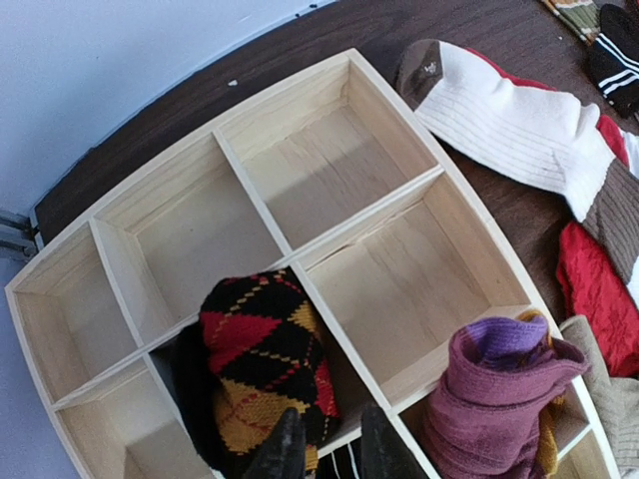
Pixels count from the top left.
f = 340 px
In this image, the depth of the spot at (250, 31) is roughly 9in.
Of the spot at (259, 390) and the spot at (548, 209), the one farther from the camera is the spot at (548, 209).
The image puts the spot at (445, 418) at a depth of 5in.
